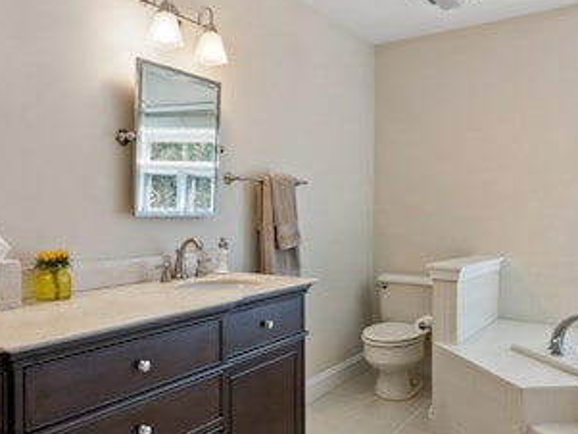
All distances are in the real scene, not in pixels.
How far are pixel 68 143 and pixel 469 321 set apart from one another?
2237 mm

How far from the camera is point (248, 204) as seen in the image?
2563mm

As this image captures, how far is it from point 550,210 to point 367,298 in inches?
52.9

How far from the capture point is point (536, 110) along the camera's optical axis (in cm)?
307

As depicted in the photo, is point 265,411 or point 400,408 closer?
point 265,411

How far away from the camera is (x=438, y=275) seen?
2.66 metres

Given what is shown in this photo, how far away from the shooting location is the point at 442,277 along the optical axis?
2647mm

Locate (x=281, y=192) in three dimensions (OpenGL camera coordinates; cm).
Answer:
(-4, 13, -260)

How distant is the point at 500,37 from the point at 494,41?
0.04m

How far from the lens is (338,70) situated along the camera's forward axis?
3.32 meters

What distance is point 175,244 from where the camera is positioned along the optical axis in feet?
7.03

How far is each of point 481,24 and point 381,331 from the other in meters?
2.09

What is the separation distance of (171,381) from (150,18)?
1.43 m

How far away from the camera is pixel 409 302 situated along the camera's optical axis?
129 inches

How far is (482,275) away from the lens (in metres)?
2.93

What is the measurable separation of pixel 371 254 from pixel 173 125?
2.07 metres

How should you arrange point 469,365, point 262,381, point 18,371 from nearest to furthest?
point 18,371 < point 262,381 < point 469,365

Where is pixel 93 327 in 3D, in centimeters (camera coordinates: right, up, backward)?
(-48, -27, -121)

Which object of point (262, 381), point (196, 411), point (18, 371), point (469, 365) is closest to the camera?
point (18, 371)

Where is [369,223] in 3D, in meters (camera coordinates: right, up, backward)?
(0.59, -0.05, -3.68)

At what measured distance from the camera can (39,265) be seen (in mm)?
1567

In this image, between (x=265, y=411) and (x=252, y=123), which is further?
(x=252, y=123)

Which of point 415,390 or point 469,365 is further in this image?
point 415,390
